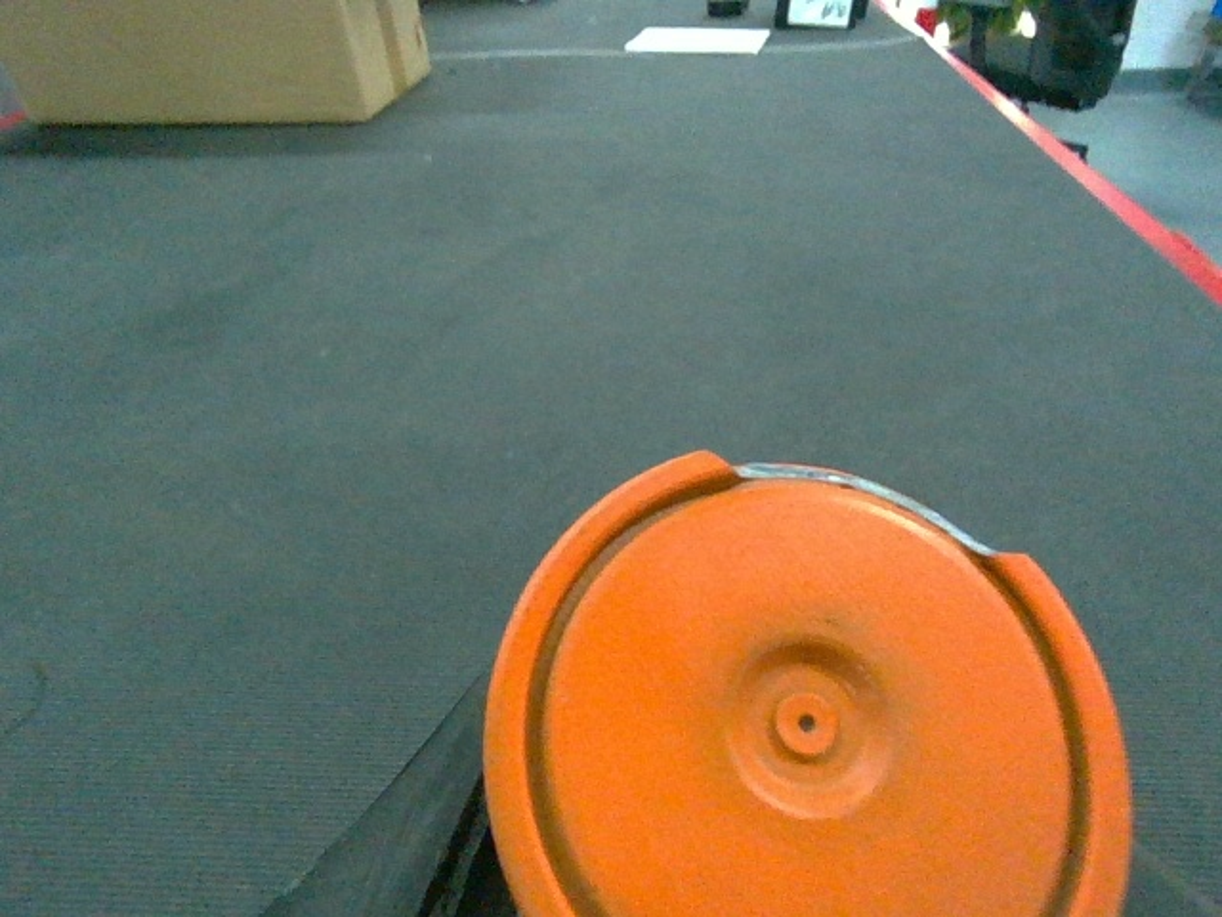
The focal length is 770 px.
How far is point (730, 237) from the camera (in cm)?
65.5
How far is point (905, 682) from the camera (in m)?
0.064
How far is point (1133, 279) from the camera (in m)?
0.575
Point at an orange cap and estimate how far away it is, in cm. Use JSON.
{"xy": [778, 696], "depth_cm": 6.4}
